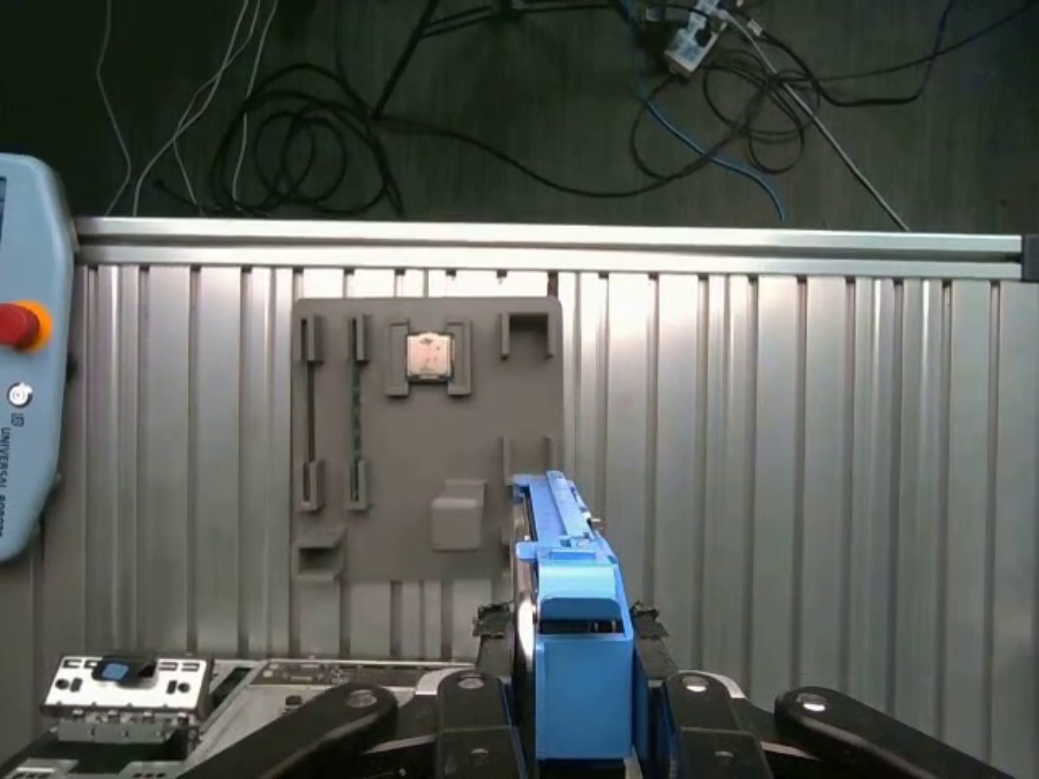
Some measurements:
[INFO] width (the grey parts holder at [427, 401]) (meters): 0.202
